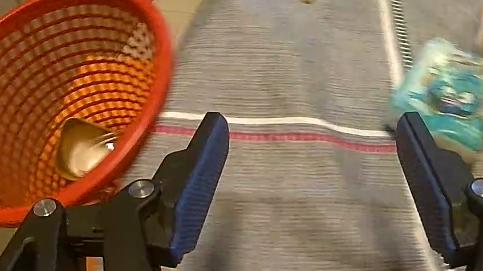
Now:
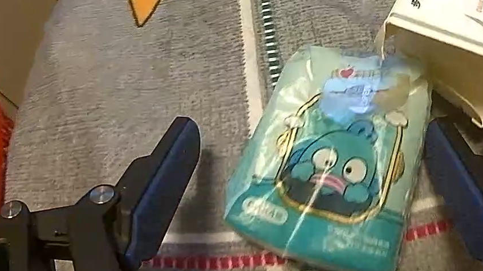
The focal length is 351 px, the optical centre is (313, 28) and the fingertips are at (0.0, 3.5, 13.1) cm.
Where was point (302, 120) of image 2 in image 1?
[437, 71]
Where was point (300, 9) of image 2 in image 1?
[419, 21]
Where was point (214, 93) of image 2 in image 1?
[369, 54]
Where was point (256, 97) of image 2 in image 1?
[397, 61]
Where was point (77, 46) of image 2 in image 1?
[253, 1]
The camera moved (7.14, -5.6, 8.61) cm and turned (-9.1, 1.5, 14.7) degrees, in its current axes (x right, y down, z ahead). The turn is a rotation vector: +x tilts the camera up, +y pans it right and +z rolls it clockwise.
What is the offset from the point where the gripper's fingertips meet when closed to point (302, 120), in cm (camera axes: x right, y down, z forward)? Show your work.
Same point in image 1: (437, 71)
Lens distortion: small
Corrected for the turn = (437, 71) rotated by (9.1, -1.5, -14.7) degrees = (427, -16)
Disparity in y = -16 - 120 = -136 px
Pixels from centre = -16 - 28 = -44 px
Depth = (focal length * move down - pixels from centre * move ahead) / disparity = (351 * (-5.6) - (-44) * 8.61) / (-136) = (-1965.6 - (-378.84)) / (-136) = -1586.76 / (-136) = 11.7 cm
Right of the camera = (x - centre x) * depth / focal length = (302 - 313) * 11.7 / 351 = -0.4 cm
Down from the camera = (y - centre y) * depth / focal length = (120 - 28) * 11.7 / 351 = 3.1 cm
Offset = (right, down, depth) - fingertips = (-0.4, 3.1, 11.7) - (0.0, 3.5, 13.1) = (-0.4, -0.4, -1.4) cm
Between the fingers? yes
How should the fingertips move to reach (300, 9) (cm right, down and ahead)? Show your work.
Same point in image 1: (419, 21)
Lens distortion: small
Corrected for the turn = (419, 21) rotated by (9.1, -1.5, -14.7) degrees = (399, -61)
Disparity in x = 399 - 300 = 99 px
Pixels from centre = 399 - 313 = 86 px
Depth = (focal length * move right - pixels from centre * move ahead) / disparity = (351 * 7.14 - 86 * 8.61) / 99 = (2506.14 - 740.46) / 99 = 1765.68 / 99 = 17.8 cm
Right of the camera = (x - centre x) * depth / focal length = (300 - 313) * 17.8 / 351 = -0.7 cm
Down from the camera = (y - centre y) * depth / focal length = (9 - 28) * 17.8 / 351 = -1.0 cm
Offset = (right, down, depth) - fingertips = (-0.7, -1.0, 17.8) - (0.0, 3.5, 13.1) = (-0.7, -4.5, 4.7) cm
Between the fingers? no
